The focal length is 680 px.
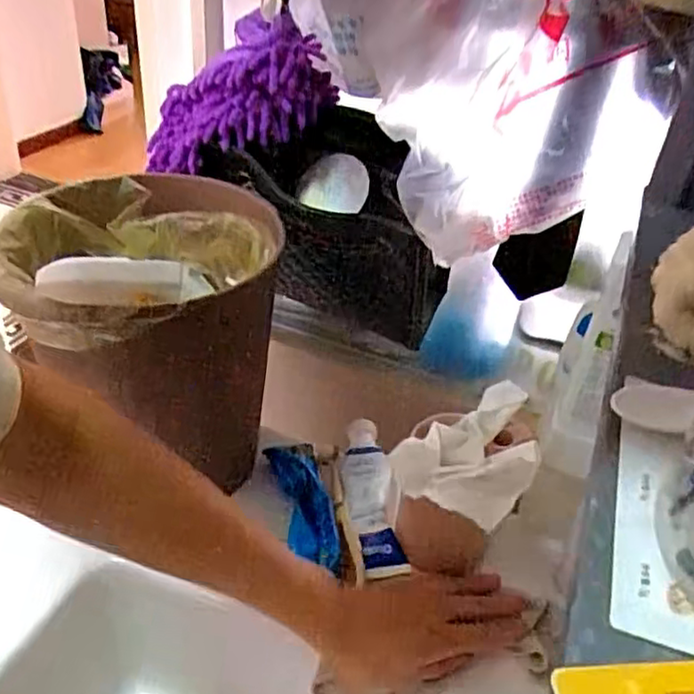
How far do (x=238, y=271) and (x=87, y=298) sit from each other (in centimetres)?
14.5

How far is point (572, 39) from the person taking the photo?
16.62 inches

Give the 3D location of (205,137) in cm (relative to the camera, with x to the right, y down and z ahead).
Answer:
(-12.3, -18.3, 59.0)

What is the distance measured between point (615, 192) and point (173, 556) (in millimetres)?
499

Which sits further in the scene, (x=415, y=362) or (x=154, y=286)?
(x=415, y=362)

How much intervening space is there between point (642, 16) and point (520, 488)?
31.7 cm

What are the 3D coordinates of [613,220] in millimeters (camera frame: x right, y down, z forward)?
(259, -123, 656)

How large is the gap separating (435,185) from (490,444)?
0.212 meters

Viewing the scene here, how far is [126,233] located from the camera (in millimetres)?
538

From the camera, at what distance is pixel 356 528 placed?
57.2cm

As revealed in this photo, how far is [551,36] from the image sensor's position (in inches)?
16.48

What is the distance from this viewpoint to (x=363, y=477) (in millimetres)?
623

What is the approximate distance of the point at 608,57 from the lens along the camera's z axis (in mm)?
435

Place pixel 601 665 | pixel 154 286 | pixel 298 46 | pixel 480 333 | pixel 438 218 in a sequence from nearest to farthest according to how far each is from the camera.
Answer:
pixel 601 665 → pixel 154 286 → pixel 438 218 → pixel 298 46 → pixel 480 333

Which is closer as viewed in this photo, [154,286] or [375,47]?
[154,286]

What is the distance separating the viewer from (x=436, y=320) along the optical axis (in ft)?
2.451

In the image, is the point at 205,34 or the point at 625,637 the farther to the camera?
the point at 205,34

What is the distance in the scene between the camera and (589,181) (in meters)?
0.616

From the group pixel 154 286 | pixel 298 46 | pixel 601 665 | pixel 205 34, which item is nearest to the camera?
pixel 601 665

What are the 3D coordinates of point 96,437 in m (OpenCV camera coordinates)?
(-0.132, 0.048, 0.357)

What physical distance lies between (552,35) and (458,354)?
407mm

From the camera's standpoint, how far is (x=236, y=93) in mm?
549

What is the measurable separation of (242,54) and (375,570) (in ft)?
1.486
